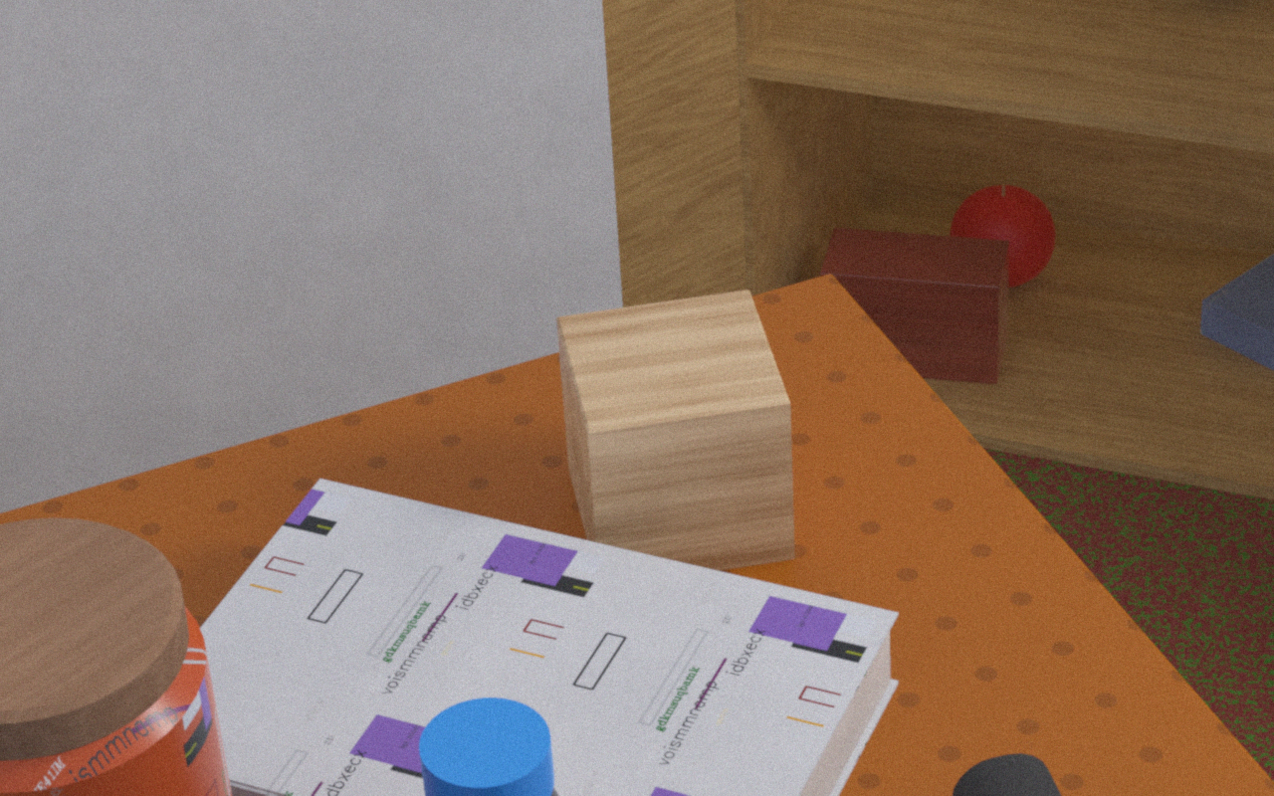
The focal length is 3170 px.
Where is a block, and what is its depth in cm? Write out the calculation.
Position in the image: (679, 431)
Opposite edges: (660, 303), (697, 565)
Size in pixels = sqrt((697 - 660)**2 + (565 - 303)**2) = 265 px
Actual size ~ 8.2 cm
Distance = focal length * actual size / size in pixels = 3170 * 8.2 / 265 = 98.1 cm
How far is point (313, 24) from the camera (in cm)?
123.7
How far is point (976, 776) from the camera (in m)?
0.848
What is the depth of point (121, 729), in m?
0.724
